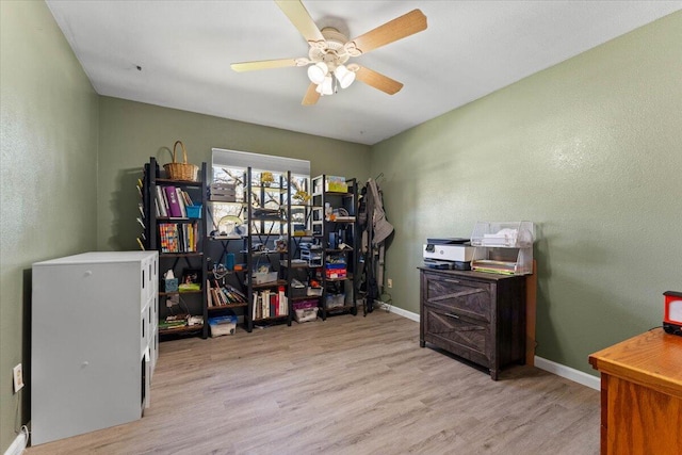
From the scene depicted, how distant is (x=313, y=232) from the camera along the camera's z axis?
3.82 meters

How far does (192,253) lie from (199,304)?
2.19 feet

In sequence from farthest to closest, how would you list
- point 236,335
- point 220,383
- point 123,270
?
point 236,335
point 220,383
point 123,270

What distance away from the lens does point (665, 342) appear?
112 cm

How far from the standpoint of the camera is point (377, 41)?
1696 mm

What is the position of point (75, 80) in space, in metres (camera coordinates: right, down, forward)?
(-2.11, -1.16, 2.24)

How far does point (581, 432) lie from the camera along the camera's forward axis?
5.39 feet

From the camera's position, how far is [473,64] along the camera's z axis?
2.35m

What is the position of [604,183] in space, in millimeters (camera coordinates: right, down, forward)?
(1934, -320, 2076)

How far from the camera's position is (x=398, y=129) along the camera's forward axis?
3.90 m

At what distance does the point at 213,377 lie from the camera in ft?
7.34

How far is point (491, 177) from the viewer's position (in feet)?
9.29

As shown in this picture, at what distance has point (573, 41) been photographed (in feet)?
6.74

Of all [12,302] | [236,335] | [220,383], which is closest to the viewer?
[12,302]

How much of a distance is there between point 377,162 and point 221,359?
3363 millimetres

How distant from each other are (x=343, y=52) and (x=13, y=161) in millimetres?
1903

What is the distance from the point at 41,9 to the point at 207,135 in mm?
1747

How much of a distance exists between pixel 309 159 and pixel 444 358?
117 inches

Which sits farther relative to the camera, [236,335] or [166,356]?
[236,335]

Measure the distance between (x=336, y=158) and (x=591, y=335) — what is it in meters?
3.45

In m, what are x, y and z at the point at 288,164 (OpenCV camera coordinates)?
(-0.71, -0.85, 3.83)

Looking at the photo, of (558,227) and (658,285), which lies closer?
(658,285)
